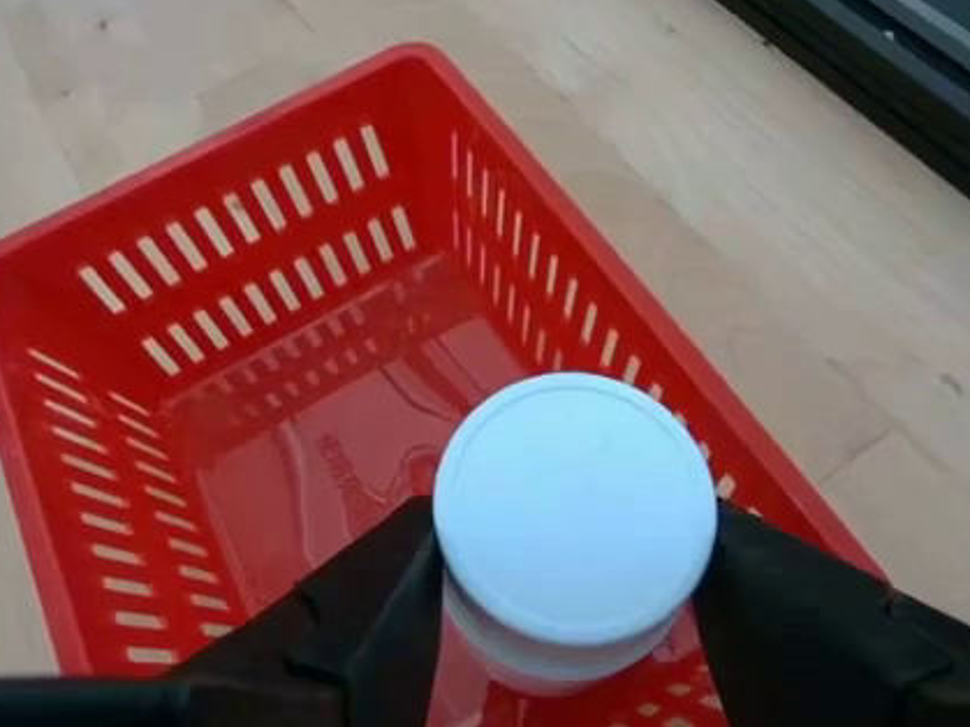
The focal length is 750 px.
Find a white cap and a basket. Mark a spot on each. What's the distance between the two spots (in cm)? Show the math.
White cap: pixel (575, 498), depth ~ 9.4 cm
Basket: pixel (246, 327), depth ~ 19.3 cm
Difference across the image ~ 8.0 cm
Depth difference = 19.3 - 9.4 = 9.9 cm
Straight-line distance = sqrt(difference across the image**2 + depth difference**2) = sqrt(8.0**2 + 9.9**2) = 12.7 cm
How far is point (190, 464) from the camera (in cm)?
18.6
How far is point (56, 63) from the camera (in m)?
0.263
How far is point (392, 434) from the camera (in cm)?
18.5
